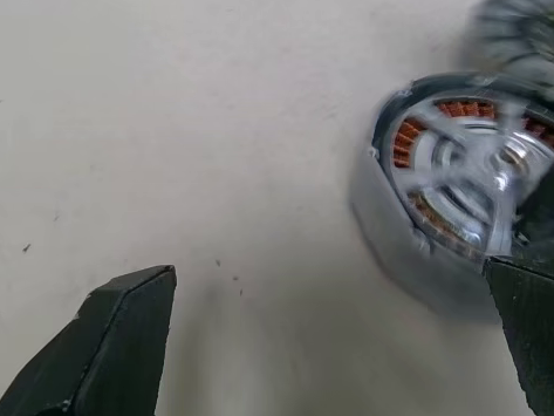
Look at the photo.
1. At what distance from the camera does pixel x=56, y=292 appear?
Depth: 14 cm.
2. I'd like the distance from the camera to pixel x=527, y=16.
Close to 19 cm.
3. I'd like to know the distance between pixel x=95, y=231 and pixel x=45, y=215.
Straight line: 2 cm.
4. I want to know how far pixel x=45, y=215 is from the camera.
Estimated at 16 cm.
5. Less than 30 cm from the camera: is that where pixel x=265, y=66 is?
Yes
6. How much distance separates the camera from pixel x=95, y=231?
Approximately 15 cm.
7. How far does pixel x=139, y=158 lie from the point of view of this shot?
I'd say 17 cm.
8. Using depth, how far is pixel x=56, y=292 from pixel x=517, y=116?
roughly 16 cm
